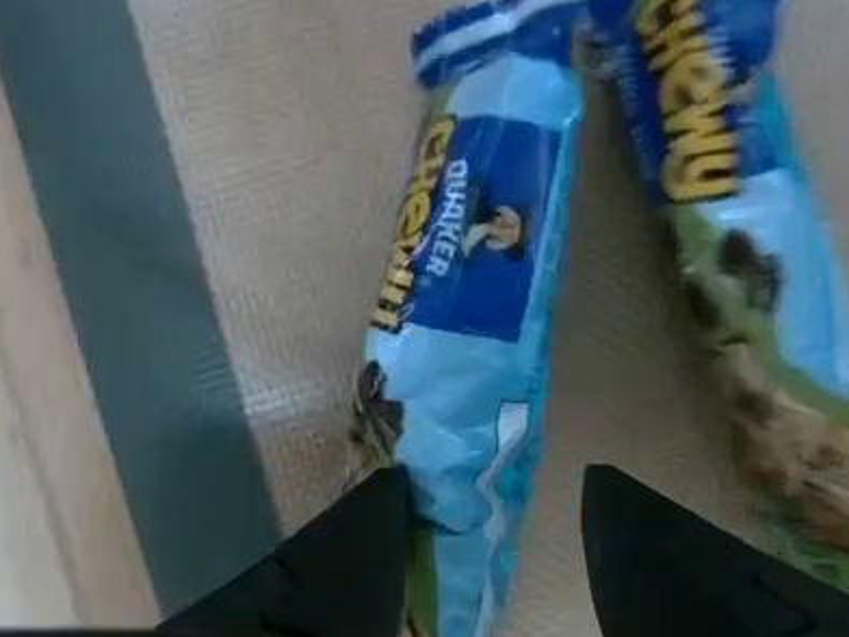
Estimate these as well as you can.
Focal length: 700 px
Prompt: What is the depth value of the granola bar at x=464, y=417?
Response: Roughly 10.1 centimetres.

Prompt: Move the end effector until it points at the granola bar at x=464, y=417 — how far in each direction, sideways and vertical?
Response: Left by 0.6 centimetres, up by 1.6 centimetres.

